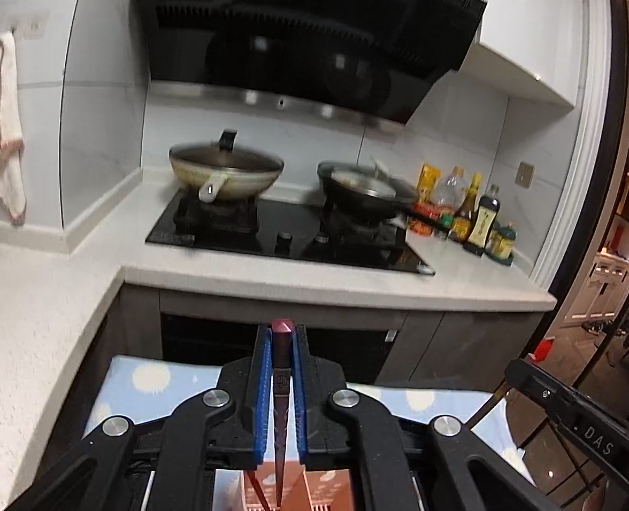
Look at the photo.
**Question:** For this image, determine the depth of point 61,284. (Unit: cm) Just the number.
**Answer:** 47.1

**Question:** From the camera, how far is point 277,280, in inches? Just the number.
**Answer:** 27.0

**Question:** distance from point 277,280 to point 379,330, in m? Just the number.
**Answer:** 0.309

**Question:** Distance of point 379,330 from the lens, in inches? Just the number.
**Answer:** 32.1

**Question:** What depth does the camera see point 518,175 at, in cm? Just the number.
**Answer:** 115.8

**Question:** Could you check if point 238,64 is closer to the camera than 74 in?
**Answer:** Yes

